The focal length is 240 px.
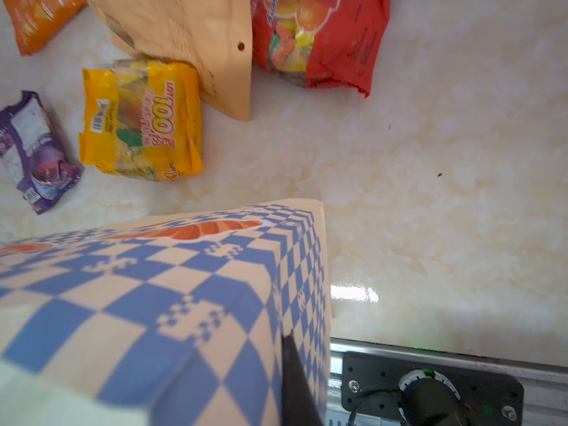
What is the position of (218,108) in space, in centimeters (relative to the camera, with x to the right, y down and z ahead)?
(-9.1, -13.7, 33.0)

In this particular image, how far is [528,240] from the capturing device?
0.900 ft

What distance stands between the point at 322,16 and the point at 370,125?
12.2 centimetres

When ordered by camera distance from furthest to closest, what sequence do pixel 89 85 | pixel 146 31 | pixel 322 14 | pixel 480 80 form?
pixel 89 85 → pixel 146 31 → pixel 480 80 → pixel 322 14

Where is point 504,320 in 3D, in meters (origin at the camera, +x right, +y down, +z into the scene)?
(0.257, 0.117, 0.283)

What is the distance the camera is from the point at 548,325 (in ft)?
0.903

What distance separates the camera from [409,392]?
0.287m

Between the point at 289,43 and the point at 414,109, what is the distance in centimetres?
16.4

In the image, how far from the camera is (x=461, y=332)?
0.961 ft

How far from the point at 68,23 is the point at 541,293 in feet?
2.444

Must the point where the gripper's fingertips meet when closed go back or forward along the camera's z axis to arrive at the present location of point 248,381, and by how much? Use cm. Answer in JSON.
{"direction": "back", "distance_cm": 3.7}

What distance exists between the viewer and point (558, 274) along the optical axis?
0.271 metres

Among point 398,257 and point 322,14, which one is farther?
point 398,257

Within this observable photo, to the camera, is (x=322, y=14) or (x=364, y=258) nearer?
(x=322, y=14)

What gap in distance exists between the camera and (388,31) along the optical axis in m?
0.288

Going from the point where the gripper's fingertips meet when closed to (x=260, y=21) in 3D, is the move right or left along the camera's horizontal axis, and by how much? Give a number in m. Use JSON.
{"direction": "left", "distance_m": 0.024}

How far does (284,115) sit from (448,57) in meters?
0.197

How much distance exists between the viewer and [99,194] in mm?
384

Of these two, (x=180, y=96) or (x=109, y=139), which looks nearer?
(x=180, y=96)

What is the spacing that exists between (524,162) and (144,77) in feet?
1.500

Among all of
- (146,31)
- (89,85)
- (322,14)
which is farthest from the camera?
(89,85)

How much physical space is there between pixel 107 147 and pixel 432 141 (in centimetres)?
42.6

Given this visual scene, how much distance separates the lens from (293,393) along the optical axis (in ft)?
0.215

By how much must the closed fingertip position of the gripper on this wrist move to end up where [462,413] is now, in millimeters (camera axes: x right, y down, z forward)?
(160, 114, 118)

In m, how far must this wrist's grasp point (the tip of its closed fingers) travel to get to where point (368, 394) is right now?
0.297

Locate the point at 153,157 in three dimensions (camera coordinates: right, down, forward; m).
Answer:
(-0.170, -0.067, 0.305)

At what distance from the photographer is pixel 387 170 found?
11.73 inches
